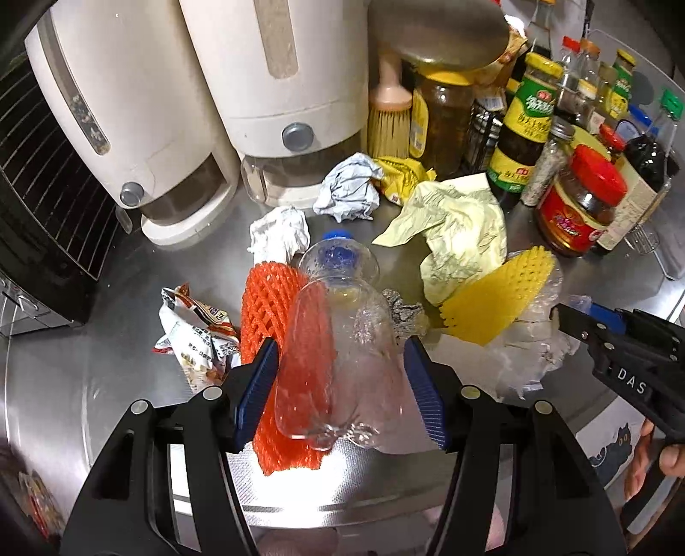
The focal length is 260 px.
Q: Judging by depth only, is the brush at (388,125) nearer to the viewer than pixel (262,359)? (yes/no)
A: no
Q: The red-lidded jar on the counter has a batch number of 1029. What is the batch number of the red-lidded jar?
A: 1029
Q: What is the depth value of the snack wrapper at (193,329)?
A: around 15.8 cm
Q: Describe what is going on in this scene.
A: A black gripper with blue pads is reaching toward a clear plastic bottle on a shiny metal counter. Crumpled paper, wrappers and foam netting lie around the bottle. Two white containers, a brush, and various sauce bottles and jars stand toward the back.
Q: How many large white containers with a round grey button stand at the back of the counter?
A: Two
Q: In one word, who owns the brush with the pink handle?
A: Unknown; the photo can't show who owns it.
